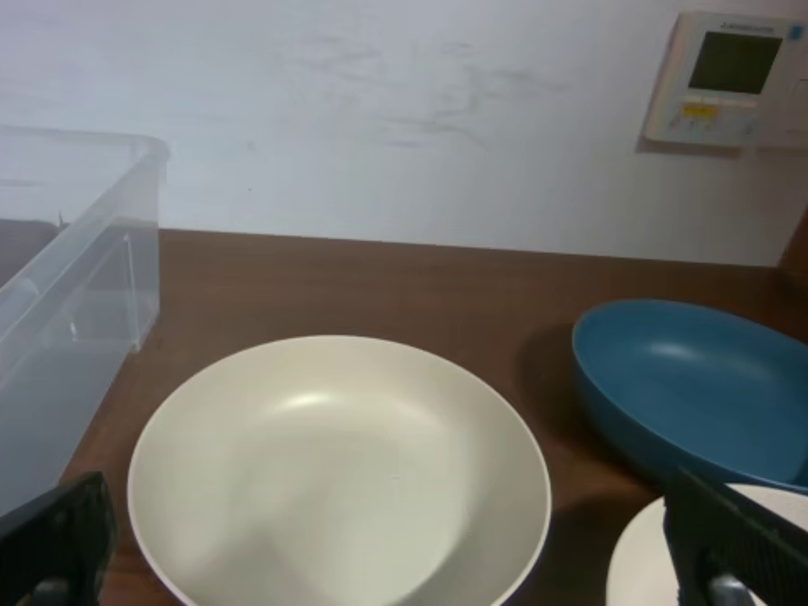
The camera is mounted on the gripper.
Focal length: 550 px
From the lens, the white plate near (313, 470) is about 0.32 m away.
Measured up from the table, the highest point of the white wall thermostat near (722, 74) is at 0.25 m.
